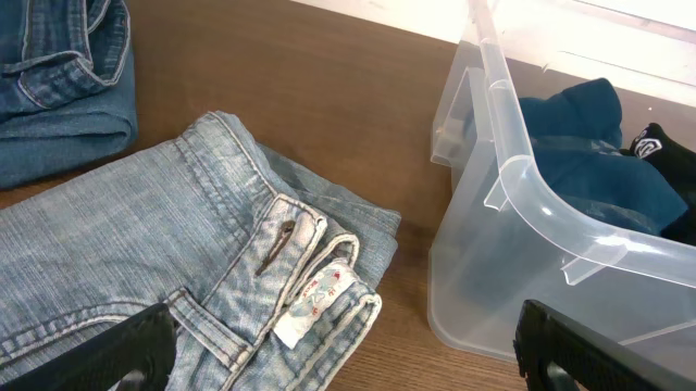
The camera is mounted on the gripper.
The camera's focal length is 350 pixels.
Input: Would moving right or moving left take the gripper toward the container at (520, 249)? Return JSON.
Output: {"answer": "right"}
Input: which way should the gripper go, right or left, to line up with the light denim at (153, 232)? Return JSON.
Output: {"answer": "left"}
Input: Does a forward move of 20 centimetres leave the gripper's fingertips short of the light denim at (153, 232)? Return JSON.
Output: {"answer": false}
